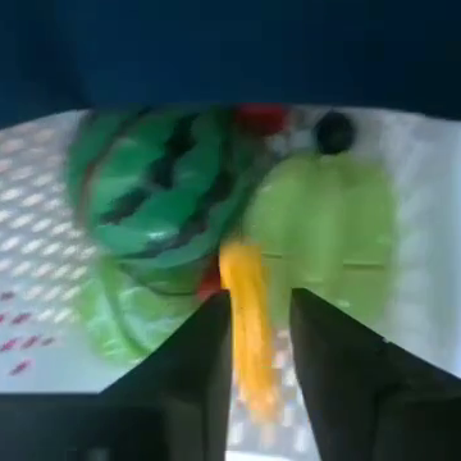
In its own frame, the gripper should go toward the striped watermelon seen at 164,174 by one inch left and one inch up.
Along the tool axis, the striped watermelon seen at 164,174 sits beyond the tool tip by one inch.
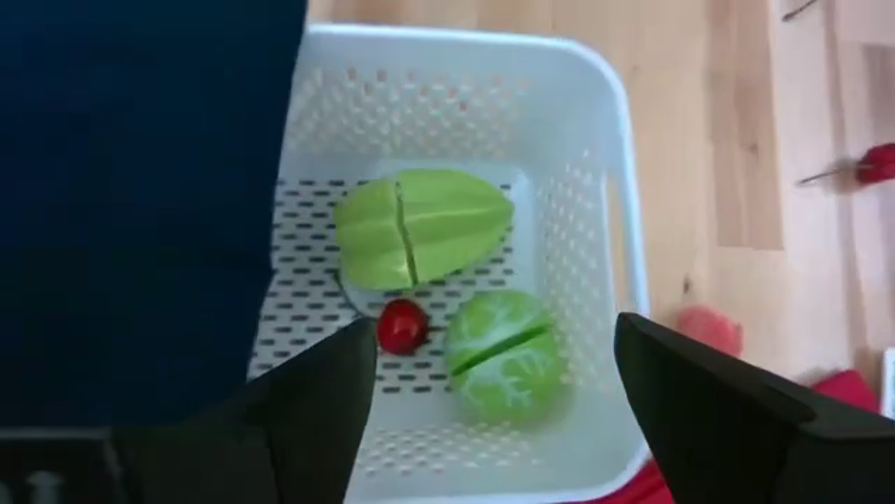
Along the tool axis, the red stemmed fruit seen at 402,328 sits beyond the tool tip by three inches.
